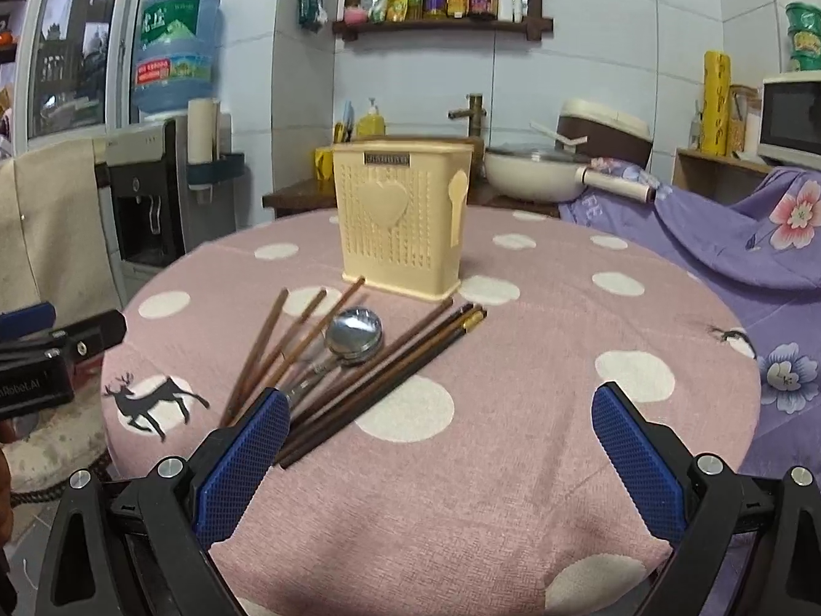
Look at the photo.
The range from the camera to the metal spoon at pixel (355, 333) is twelve inches.
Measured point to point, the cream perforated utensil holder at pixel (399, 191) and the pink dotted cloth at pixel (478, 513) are eleven inches apart.
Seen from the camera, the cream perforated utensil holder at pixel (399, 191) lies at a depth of fourteen inches.
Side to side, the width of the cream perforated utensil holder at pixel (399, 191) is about five inches.
